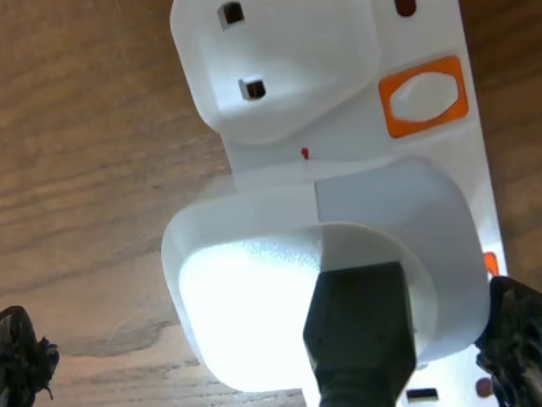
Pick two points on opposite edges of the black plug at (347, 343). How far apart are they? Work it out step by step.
Actual size ≈ 1.5 cm
Opposite edges: (308, 348), (411, 335)
Apparent size = √((411 - 308)² + (348 - 335)²) = 104 px
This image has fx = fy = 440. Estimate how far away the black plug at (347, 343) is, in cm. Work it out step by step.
Distance from the camera = focal length · actual size / apparent size = 440 · 1.5 / 104 = 6.3 cm
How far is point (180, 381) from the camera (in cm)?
18.3
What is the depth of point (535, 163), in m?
0.13
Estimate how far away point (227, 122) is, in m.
0.12
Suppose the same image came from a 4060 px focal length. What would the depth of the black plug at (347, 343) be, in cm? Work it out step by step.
Distance from the camera = focal length · actual size / apparent size = 4060 · 1.5 / 104 = 58.6 cm
